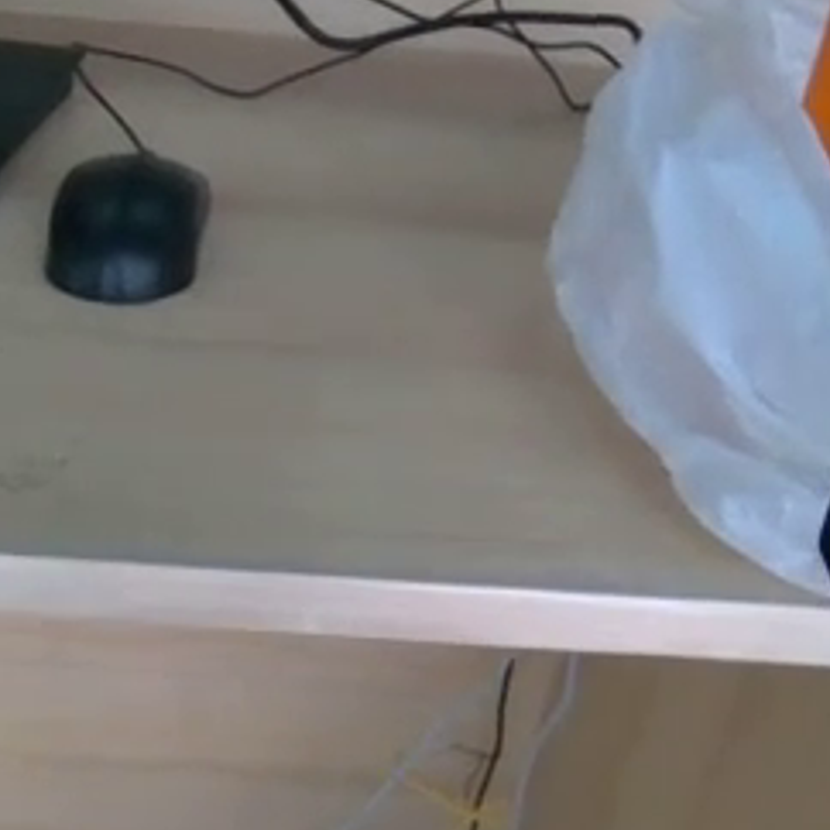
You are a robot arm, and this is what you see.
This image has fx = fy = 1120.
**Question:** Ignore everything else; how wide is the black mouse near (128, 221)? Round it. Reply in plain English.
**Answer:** To fit around the black mouse near (128, 221), the fingers should spread 0.05 m.

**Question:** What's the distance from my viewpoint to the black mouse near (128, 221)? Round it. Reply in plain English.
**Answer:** The z-distance from the camera to the black mouse near (128, 221) is 0.36 m.

